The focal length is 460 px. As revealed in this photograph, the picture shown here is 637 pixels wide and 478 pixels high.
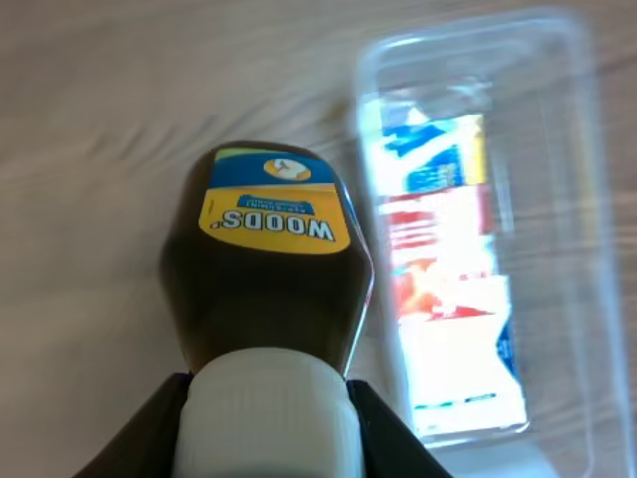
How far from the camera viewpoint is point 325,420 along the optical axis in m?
0.072

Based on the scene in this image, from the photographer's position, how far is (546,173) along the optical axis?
386mm

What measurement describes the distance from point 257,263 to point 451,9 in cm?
34.5

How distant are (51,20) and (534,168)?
0.399m

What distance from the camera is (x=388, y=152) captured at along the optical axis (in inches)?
13.24

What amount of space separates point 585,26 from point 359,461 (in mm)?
417

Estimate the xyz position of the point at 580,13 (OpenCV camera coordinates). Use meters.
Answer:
(0.202, -0.175, 0.377)

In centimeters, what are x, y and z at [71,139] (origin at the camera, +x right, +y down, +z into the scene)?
(-19.8, -8.0, 34.8)

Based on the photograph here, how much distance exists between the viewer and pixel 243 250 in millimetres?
102

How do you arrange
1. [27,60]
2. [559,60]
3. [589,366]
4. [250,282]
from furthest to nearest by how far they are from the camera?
1. [589,366]
2. [559,60]
3. [27,60]
4. [250,282]

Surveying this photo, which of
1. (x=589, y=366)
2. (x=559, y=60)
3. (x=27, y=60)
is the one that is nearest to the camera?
(x=27, y=60)

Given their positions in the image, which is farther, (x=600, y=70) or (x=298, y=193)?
(x=600, y=70)

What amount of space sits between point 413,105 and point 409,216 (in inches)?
3.74

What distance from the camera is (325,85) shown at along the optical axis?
36.3 centimetres

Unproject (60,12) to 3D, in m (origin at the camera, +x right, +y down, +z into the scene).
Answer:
(-0.203, -0.179, 0.338)

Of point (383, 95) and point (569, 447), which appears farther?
point (569, 447)

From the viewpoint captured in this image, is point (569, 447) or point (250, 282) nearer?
point (250, 282)

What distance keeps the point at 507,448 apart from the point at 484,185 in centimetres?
22.5

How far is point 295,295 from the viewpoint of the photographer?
0.316 feet

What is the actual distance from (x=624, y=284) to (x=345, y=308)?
0.383 m

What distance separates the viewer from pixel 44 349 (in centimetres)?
36.0

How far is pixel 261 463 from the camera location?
0.064 metres

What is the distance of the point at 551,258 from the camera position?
39.2 cm
